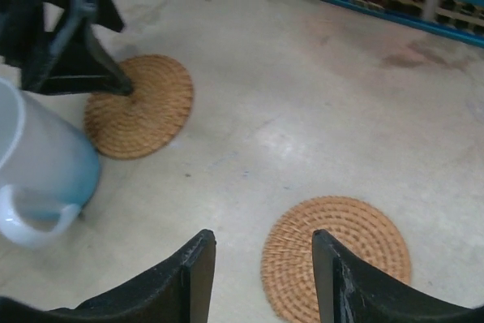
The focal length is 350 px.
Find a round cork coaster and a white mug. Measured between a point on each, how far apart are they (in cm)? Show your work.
Round cork coaster: pixel (134, 122), depth ~ 31.0 cm
White mug: pixel (24, 142), depth ~ 22.4 cm
Offset across the image ~ 5.1 cm
Depth offset = 31.0 - 22.4 = 8.6 cm
Straight-line distance = sqrt(offset across the image**2 + depth offset**2) = sqrt(5.1**2 + 8.6**2) = 10.0 cm
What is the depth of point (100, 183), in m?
0.303
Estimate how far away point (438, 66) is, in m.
0.272
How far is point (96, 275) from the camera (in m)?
0.278
